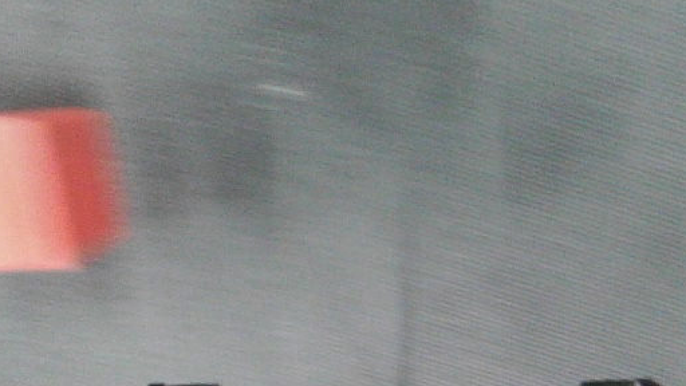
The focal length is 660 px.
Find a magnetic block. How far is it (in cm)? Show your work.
Position in the image: (39, 190)
Edges: (40, 109), (44, 270)
Apparent span = sqrt((44 - 40)^2 + (270 - 109)^2) = 161 px
True span: about 3.6 cm
Depth = focal length * true span / apparent span = 660 * 3.6 / 161 = 14.8 cm
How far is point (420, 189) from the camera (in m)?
0.184
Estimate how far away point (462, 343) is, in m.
0.196
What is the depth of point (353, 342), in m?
0.196
